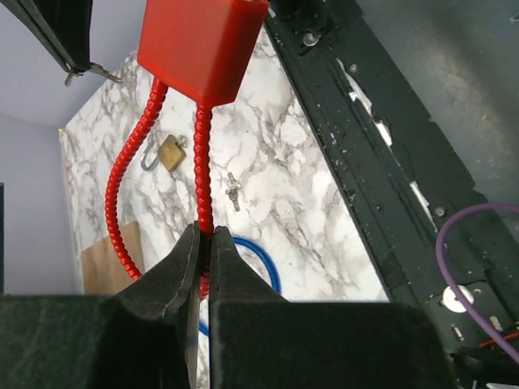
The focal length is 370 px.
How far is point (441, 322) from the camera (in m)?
0.424
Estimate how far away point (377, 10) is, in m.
0.536
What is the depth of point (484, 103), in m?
0.433
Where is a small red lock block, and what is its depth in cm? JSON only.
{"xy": [200, 29], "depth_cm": 9.9}
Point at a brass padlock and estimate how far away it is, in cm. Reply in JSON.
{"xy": [171, 154], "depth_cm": 76.9}
